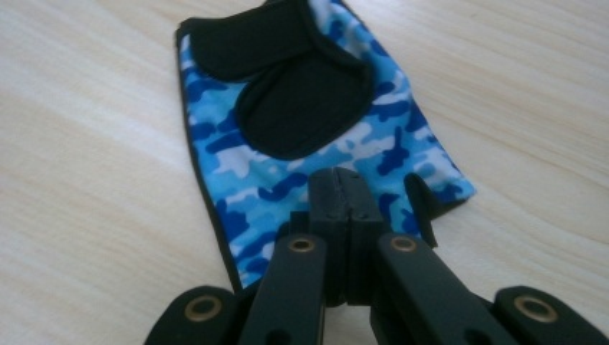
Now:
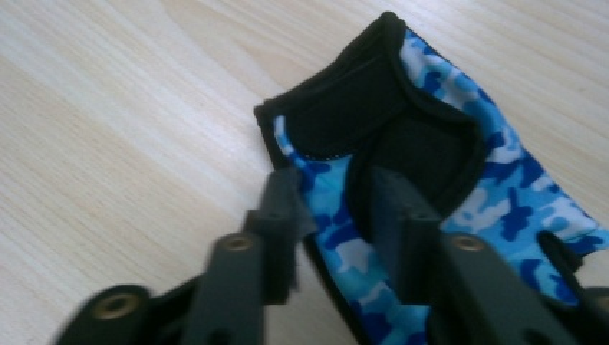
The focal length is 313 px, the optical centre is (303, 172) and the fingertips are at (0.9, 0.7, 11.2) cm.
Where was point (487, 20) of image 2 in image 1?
out of view
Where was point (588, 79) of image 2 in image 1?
[479, 5]
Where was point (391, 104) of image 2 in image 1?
[295, 44]
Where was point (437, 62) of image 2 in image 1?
[340, 11]
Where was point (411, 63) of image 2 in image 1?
[318, 11]
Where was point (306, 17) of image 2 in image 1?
out of view
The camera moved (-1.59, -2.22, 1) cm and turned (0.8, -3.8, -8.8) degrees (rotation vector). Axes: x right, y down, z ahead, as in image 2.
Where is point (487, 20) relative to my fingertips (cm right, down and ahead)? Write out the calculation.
Match in image 1: out of view, so can't triangulate
Depth by eye ~ 15.2 cm
Right of the camera = (x - centre x) * depth / focal length = (487 - 303) * 15.2 / 313 = 8.9 cm
Down from the camera = (y - centre y) * depth / focal length = (20 - 172) * 15.2 / 313 = -7.4 cm
Offset = (right, down, depth) - fingertips = (8.9, -7.4, 15.2) - (0.9, 0.7, 11.2) = (8.0, -8.1, 4.0) cm
Between the fingers? no
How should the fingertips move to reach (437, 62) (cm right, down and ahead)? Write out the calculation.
Match in image 1: (340, 11)
Lens distortion: small
Without the rotation = (340, 11) rotated by (-0.8, 3.8, 8.8) degrees = (385, 24)
Parallax in x = 385 - 437 = -52 px
Pixels from centre = 385 - 303 = 82 px
Depth = (focal length * move right - pixels from centre * move ahead) / parallax = (313 * (-1.59) - 82 * 1) / (-52) = (-497.67 - 82) / (-52) = -579.67 / (-52) = 11.1 cm
Right of the camera = (x - centre x) * depth / focal length = (437 - 303) * 11.1 / 313 = 4.8 cm
Down from the camera = (y - centre y) * depth / focal length = (62 - 172) * 11.1 / 313 = -3.9 cm
Offset = (right, down, depth) - fingertips = (4.8, -3.9, 11.1) - (0.9, 0.7, 11.2) = (3.9, -4.6, -0.1) cm
Between the fingers? no
